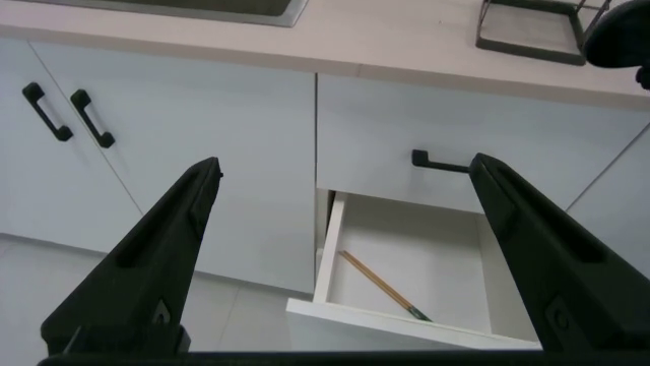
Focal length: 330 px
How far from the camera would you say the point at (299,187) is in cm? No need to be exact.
about 51 centimetres
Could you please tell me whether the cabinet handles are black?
Yes, the cabinet handles are black.
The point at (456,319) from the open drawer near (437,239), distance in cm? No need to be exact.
about 15 centimetres
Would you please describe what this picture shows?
A black gripper is in front of white kitchen cabinets under a pale countertop, with a lower drawer open and a thin brown stick-like item with a dark end lying inside it.
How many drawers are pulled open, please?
One drawer is pulled open.
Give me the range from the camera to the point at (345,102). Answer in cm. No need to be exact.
about 38 centimetres
